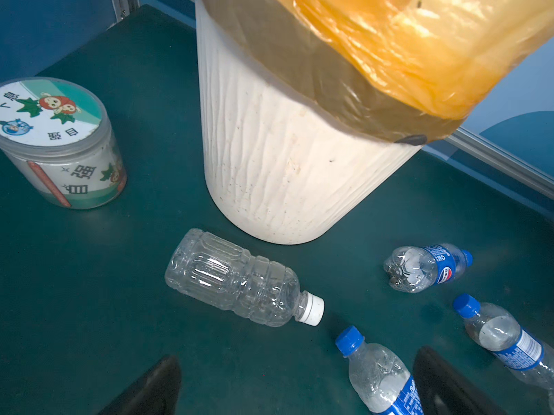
front-most of the spot at pixel [345, 112], the spot at pixel [424, 201] - The spot at pixel [345, 112]
the spot at pixel [283, 151] vs the spot at pixel [213, 252] farther - The spot at pixel [213, 252]
measured depth of the spot at pixel [93, 237] - 25.5 cm
the spot at pixel [429, 319] or the spot at pixel [532, 87] farther away - The spot at pixel [532, 87]
d(the spot at pixel [424, 201], the spot at pixel [429, 319]) - 22.1 cm
